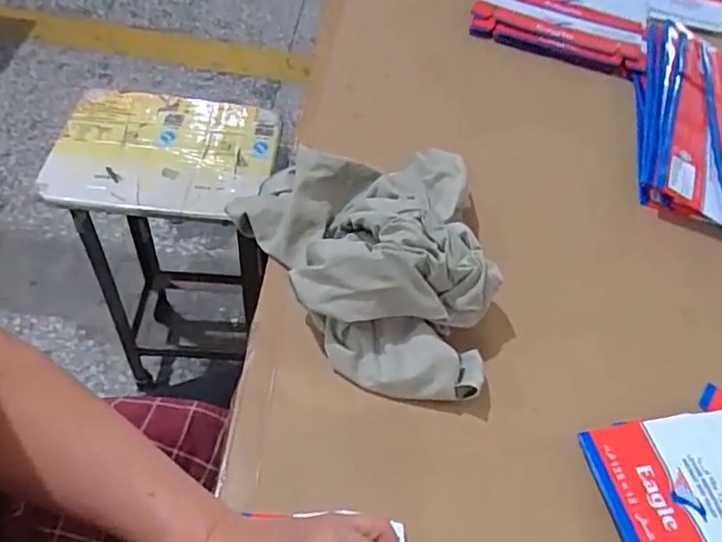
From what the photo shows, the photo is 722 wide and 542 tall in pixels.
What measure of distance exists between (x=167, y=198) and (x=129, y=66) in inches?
45.60

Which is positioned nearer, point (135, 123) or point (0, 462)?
point (0, 462)

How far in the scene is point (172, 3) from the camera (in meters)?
2.021

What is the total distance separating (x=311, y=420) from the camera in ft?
1.513

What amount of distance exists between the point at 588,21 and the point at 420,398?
2.196 feet

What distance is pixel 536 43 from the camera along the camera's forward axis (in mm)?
825

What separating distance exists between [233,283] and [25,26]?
4.242 ft

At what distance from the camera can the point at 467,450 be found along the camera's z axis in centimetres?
45.7

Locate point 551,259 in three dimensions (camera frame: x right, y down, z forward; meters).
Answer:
(0.227, -0.014, 0.714)

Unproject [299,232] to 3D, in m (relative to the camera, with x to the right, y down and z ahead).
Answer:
(-0.056, -0.035, 0.546)

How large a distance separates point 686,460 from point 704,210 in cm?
29.7

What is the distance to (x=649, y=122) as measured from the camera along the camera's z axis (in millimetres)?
713

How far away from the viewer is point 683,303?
0.675 metres

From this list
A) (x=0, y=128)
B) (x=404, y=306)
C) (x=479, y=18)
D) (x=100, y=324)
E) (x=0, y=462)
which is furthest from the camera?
(x=0, y=128)

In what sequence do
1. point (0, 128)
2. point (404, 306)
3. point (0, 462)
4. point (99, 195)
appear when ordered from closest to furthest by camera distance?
1. point (0, 462)
2. point (404, 306)
3. point (99, 195)
4. point (0, 128)

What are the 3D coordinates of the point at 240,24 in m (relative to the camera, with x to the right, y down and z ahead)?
(-0.411, -0.844, 2.053)

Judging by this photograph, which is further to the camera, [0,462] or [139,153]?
[139,153]

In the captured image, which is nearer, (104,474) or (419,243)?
(104,474)

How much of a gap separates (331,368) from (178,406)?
0.133 m

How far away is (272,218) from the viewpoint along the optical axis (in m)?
0.562

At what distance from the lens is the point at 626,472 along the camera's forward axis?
44.4 centimetres

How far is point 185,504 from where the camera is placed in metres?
0.348

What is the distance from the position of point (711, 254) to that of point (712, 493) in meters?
0.289
